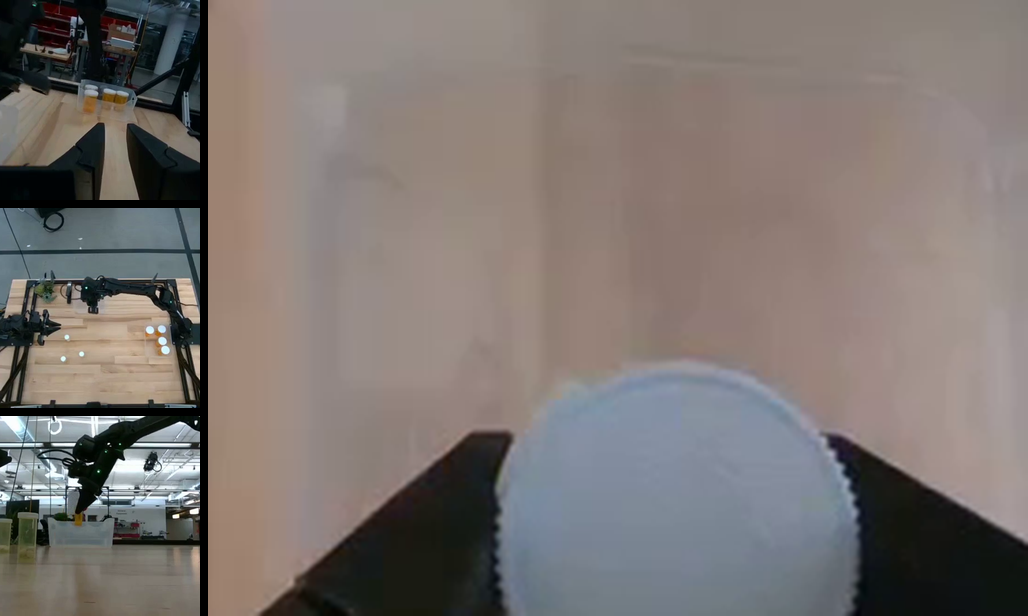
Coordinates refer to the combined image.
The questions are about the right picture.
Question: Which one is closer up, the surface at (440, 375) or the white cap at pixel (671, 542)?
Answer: the white cap at pixel (671, 542)

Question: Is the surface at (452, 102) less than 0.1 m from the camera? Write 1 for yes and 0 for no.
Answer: 0

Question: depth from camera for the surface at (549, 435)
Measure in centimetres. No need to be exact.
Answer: roughly 8 cm

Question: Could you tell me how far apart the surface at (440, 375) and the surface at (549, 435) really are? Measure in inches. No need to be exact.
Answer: roughly 5 in

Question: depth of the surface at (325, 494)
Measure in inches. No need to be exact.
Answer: roughly 8 in

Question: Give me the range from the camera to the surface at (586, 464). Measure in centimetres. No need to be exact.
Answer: roughly 8 cm

